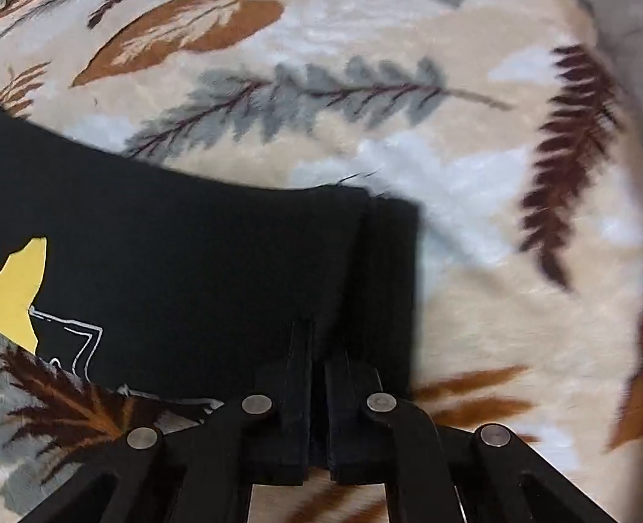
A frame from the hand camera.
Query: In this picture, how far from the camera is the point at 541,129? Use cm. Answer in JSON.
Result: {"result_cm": 17.4}
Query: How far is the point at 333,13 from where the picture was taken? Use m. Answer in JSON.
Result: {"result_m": 0.215}
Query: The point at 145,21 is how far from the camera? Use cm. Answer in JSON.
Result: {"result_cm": 23.0}
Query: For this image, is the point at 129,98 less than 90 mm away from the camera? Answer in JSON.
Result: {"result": false}
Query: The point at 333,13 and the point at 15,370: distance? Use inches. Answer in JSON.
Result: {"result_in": 11.7}
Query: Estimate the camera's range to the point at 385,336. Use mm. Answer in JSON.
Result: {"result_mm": 135}
